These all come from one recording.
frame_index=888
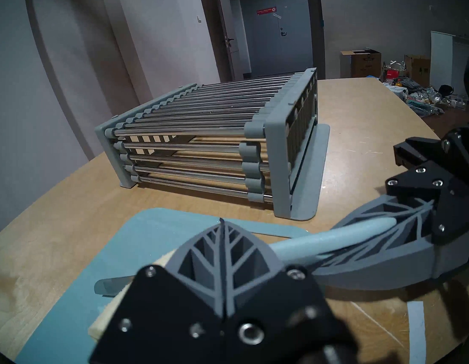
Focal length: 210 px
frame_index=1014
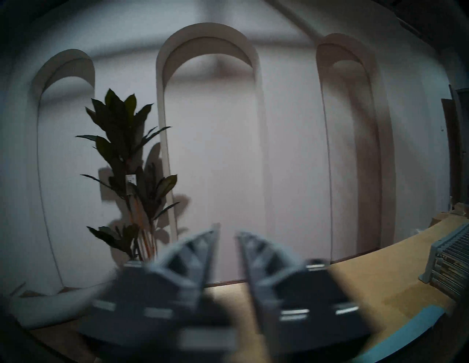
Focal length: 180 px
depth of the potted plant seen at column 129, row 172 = 1.14 m
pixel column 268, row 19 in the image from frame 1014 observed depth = 1.30 m
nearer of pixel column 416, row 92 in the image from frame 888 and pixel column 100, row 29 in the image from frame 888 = pixel column 100, row 29 in the image from frame 888
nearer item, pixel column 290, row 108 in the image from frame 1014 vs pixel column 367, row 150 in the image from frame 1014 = pixel column 290, row 108 in the image from frame 1014
